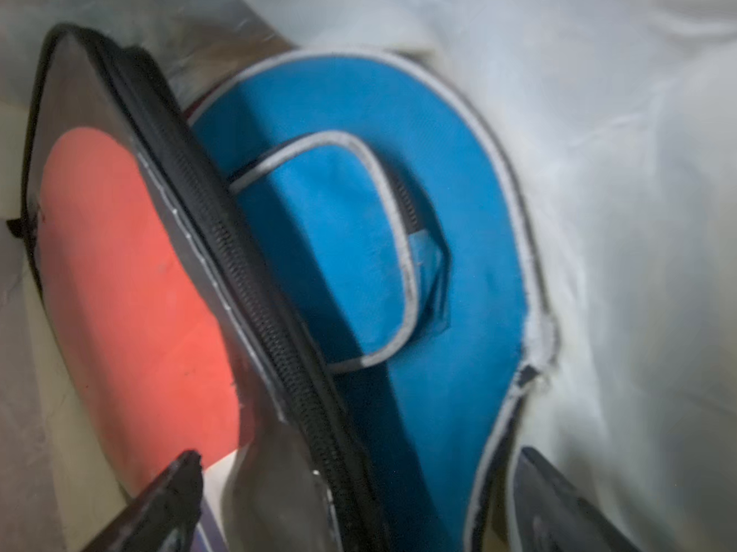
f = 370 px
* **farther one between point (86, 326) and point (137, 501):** Point (86, 326)
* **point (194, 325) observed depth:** 12.2cm
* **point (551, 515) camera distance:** 8.0cm
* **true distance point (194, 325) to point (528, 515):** 10.6cm
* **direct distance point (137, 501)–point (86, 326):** 11.8cm
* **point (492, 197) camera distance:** 11.8cm
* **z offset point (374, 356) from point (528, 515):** 4.1cm
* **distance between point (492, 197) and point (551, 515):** 7.9cm
